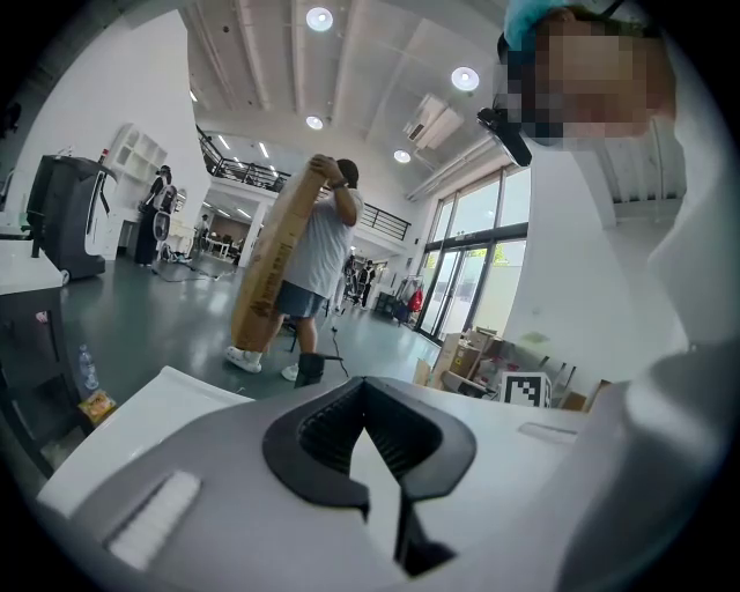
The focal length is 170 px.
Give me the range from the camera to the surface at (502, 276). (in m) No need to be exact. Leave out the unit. 2.74
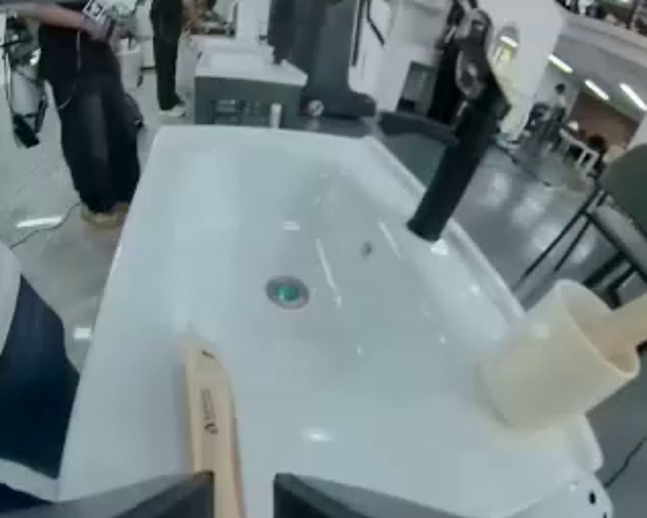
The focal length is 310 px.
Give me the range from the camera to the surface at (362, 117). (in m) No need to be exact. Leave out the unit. 2.78
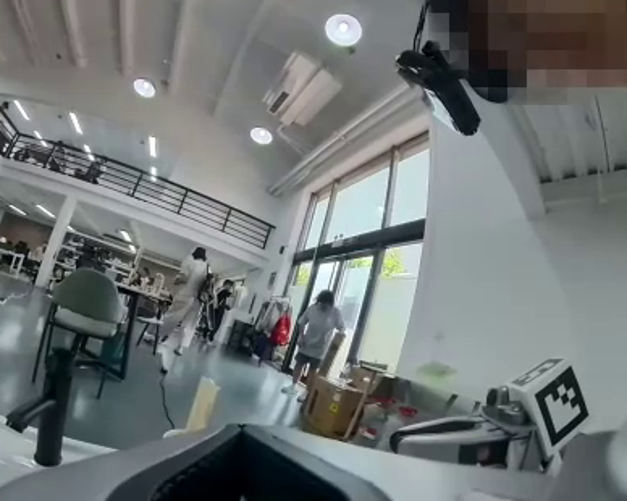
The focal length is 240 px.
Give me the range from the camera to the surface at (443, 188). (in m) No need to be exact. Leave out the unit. 3.13
